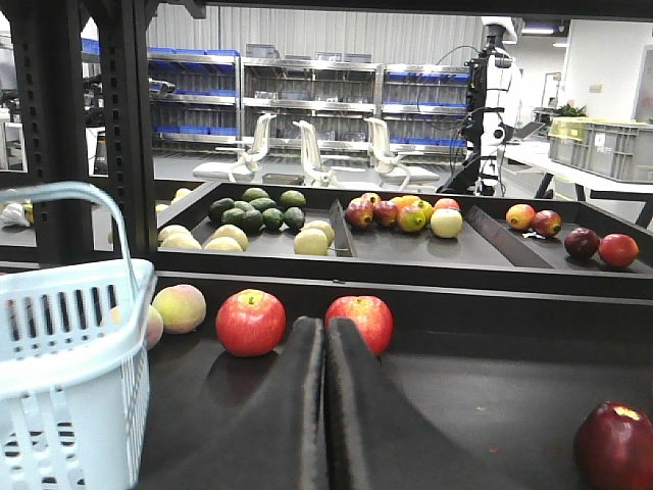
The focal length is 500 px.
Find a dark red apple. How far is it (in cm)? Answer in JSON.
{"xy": [582, 242], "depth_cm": 118.9}
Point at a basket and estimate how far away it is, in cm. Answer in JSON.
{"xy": [73, 361], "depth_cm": 34.3}
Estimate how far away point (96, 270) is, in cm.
55.2
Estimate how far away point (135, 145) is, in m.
0.819
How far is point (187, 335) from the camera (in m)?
0.767
